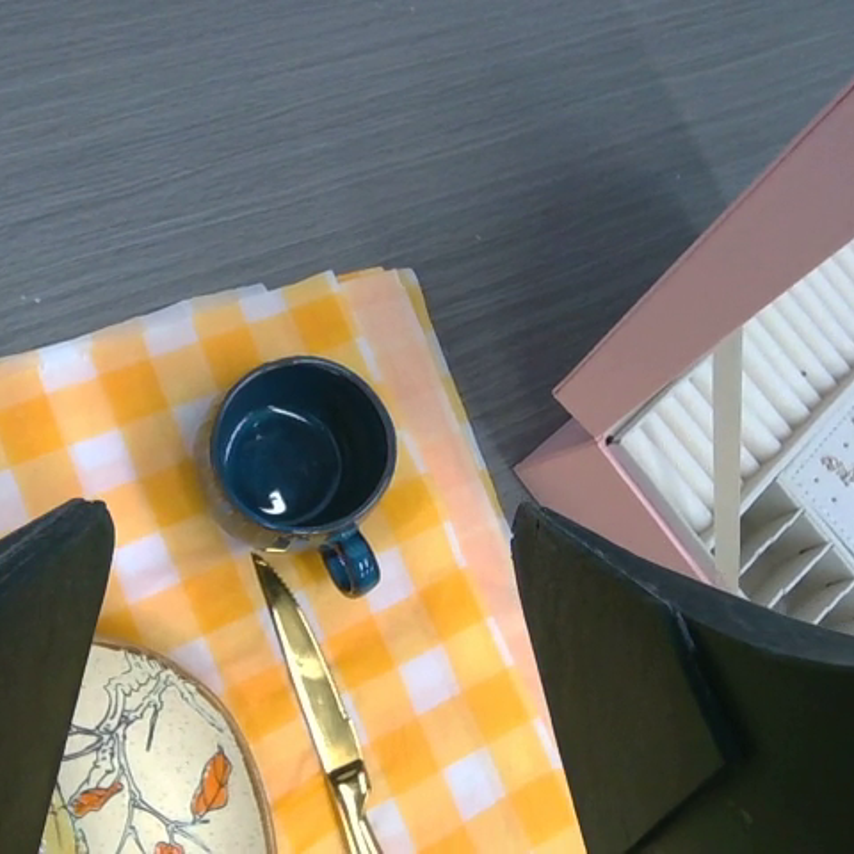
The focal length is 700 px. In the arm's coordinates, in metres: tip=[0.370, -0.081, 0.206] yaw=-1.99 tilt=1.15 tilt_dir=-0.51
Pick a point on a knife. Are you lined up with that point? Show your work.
Knife: at (326, 716)
Spot straight below the gripper: (236, 573)
Gap right in the picture ≈ 0.042 m
Gap up in the picture ≈ -0.063 m
Picture right, in the arm's axes = (cos(yaw), sin(yaw)) = (cos(-1.99), sin(-1.99)) = (-0.407, -0.913)
Picture up, in the arm's axes = (-sin(yaw), cos(yaw)) = (0.913, -0.407)
Move = gap right * picture right + gap up * picture up = 0.042 * (-0.407, -0.913) + (-0.063) * (0.913, -0.407) = (-0.075, -0.013) m
Target = tip + move = (0.370, -0.081) + (-0.075, -0.013) = (0.295, -0.094) m
Length of the move = sqrt((-0.075)^2 + (-0.013)^2) = 0.076 m
Lined up (within 0.02 m)? 0.076 >= 0.02, so no
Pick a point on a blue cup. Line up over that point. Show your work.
Blue cup: at (298, 443)
Spot straight below the gripper: (236, 573)
Gap right in the picture ≈ 0.027 m
Gap up in the picture ≈ 0.062 m
Picture right, in the arm's axes = (cos(yaw), sin(yaw)) = (cos(-1.99), sin(-1.99)) = (-0.407, -0.913)
Picture up, in the arm's axes = (-sin(yaw), cos(yaw)) = (0.913, -0.407)
Move = gap right * picture right + gap up * picture up = 0.027 * (-0.407, -0.913) + 0.062 * (0.913, -0.407) = (0.046, -0.050) m
Target = tip + move = (0.370, -0.081) + (0.046, -0.050) = (0.416, -0.131) m
Length of the move = sqrt(0.046^2 + (-0.050)^2) = 0.068 m
Lined up before the move (within 0.02 m)? 0.068 >= 0.02, so no
